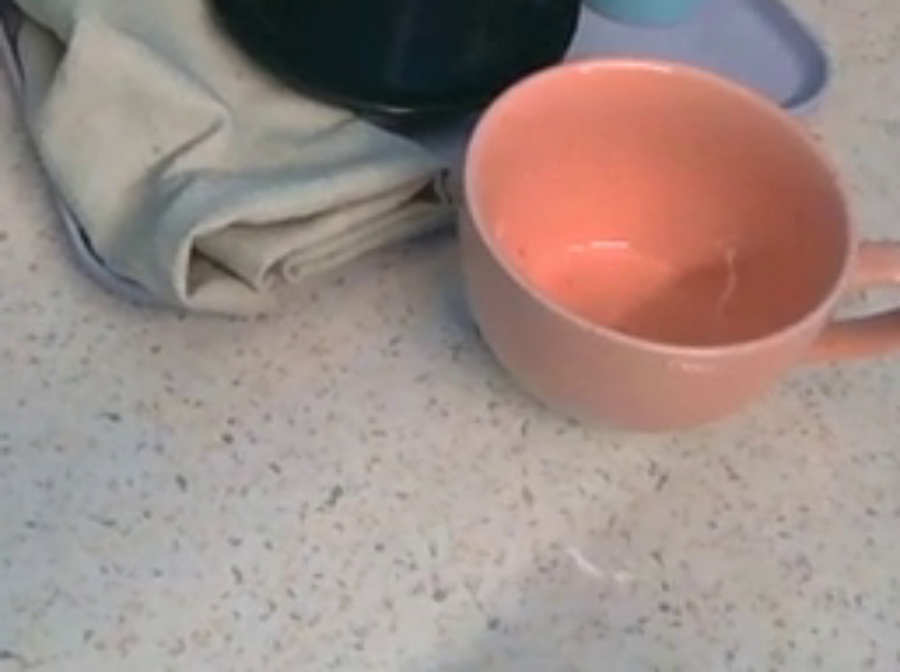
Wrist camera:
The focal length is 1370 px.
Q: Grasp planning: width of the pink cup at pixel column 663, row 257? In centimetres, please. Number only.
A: 11.9
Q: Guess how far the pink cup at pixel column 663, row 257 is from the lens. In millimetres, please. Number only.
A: 458
